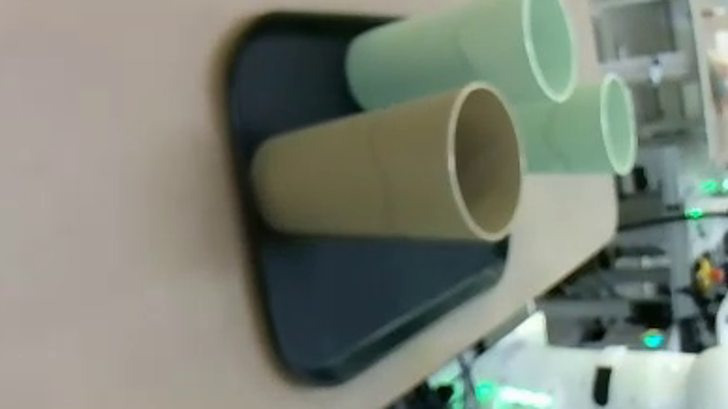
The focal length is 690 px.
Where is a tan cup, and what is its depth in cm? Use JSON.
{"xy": [424, 169], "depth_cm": 34.7}
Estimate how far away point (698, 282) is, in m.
2.254
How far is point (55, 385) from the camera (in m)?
0.308
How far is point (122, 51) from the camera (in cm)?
35.5
